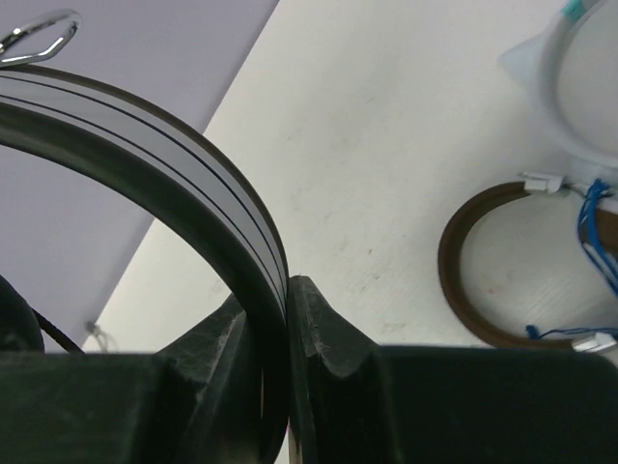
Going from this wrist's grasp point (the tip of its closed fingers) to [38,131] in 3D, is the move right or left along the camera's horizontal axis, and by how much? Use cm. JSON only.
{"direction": "left", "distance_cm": 3.8}

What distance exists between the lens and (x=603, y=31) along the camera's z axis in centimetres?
37.1

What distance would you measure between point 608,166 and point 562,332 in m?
0.14

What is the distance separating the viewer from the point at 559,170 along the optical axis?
0.38 metres

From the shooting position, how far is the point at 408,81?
1.560ft

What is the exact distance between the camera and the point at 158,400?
0.120ft

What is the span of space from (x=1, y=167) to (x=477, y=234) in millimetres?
587

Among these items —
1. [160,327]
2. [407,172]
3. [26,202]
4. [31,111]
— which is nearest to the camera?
[31,111]

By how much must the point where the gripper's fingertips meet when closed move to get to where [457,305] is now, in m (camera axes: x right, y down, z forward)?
(0.144, 0.048, 0.233)

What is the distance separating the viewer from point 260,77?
0.62 m

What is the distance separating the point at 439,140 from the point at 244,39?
35.3 centimetres

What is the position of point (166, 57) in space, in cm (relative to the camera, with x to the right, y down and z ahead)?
(-19.8, -24.3, 56.9)

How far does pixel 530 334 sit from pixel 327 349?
1.155 ft

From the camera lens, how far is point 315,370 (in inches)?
2.57

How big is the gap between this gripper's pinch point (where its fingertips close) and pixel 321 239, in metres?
0.37

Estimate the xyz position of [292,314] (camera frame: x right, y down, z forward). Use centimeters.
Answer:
(-0.4, 2.1, 10.5)

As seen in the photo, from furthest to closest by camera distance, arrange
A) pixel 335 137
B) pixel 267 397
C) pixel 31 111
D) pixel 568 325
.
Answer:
pixel 335 137
pixel 568 325
pixel 267 397
pixel 31 111

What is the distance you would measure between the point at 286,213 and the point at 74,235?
14.55 inches

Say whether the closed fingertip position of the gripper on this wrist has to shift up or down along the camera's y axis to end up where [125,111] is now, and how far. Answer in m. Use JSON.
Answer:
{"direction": "up", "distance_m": 0.045}

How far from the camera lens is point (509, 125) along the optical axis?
0.41 meters

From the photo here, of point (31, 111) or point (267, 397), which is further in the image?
point (267, 397)

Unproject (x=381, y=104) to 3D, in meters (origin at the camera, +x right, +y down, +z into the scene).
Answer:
(0.084, -0.148, 0.493)

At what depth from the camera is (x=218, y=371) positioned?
2.51 inches

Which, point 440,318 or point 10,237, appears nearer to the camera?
point 440,318

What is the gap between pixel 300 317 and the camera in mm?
100

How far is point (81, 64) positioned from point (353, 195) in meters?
0.38

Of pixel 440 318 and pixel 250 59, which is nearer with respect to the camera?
pixel 440 318
